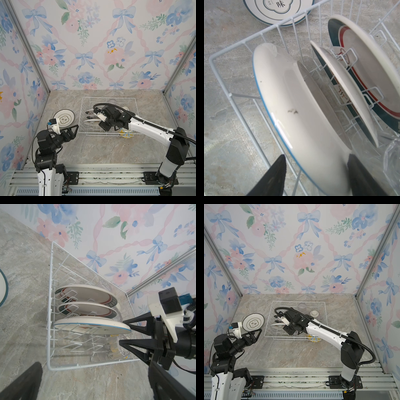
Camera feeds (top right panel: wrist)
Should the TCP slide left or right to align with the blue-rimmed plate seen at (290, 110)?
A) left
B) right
A
